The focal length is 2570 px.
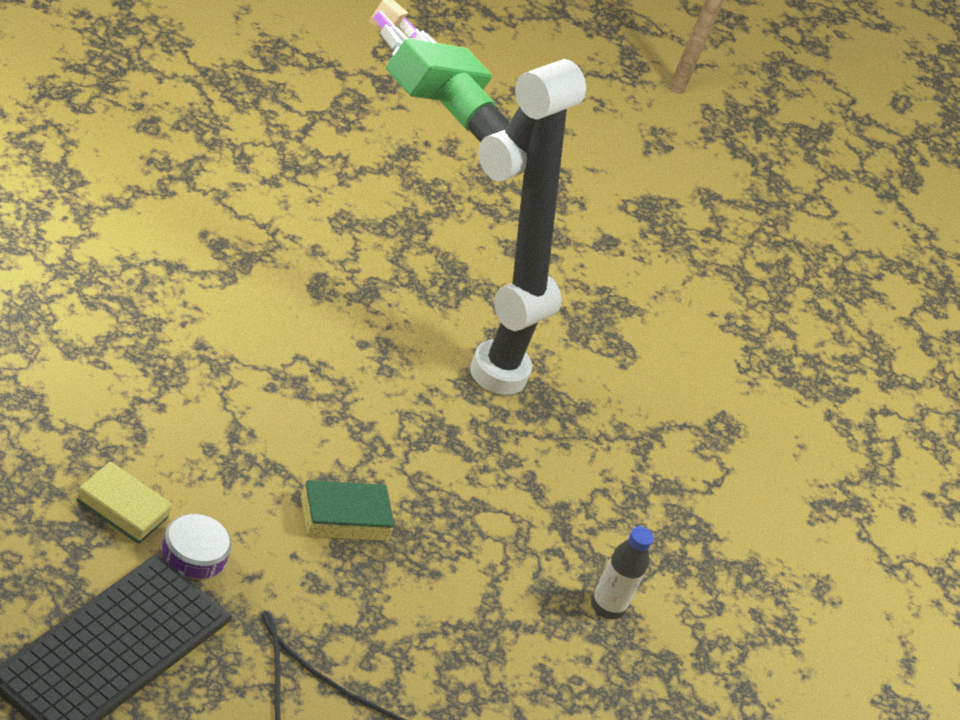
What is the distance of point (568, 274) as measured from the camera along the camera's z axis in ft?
12.65

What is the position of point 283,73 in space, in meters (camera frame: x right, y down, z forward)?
(-0.306, -0.446, 4.006)

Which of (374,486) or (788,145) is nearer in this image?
(374,486)

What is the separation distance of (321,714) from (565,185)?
1.17 m

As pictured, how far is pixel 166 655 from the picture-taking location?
3.10 m

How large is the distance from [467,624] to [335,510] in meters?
0.23

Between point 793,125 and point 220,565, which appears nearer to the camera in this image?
point 220,565

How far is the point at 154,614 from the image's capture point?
10.317 feet

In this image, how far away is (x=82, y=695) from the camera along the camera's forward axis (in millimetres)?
3030

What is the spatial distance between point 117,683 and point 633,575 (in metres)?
0.69

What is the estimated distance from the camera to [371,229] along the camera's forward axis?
149.62 inches

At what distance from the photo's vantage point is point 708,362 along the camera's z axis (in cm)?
380.3

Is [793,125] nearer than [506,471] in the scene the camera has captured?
No

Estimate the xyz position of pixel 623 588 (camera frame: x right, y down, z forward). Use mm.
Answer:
(186, 296, 3335)

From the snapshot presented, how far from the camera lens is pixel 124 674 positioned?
3.07m

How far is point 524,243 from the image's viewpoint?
348.5 centimetres

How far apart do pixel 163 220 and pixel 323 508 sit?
0.59m
